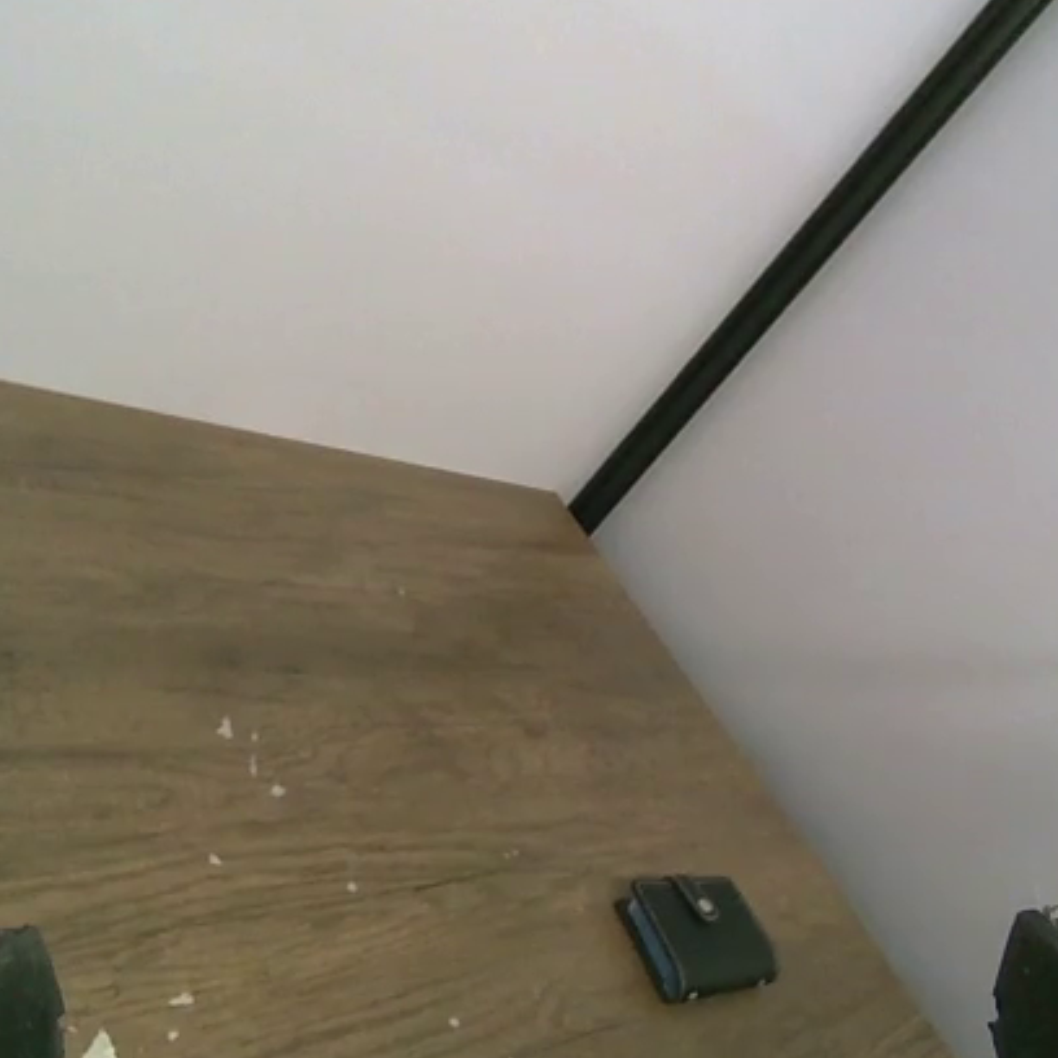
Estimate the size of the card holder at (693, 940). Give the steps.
Physical size: about 7.9 cm
Edge pixels: (669, 877), (727, 993)
Size in pixels = sqrt((727 - 669)^2 + (993 - 877)^2) = 130 px
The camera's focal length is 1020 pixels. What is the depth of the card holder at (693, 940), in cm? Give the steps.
Distance from the camera = focal length * physical size / size in pixels = 1020 * 7.9 / 130 = 62.0 cm
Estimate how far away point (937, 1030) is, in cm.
77.3
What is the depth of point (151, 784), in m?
0.500
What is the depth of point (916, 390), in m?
0.863
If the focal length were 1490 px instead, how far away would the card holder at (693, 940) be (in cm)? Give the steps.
Distance from the camera = focal length * physical size / size in pixels = 1490 * 7.9 / 130 = 90.5 cm
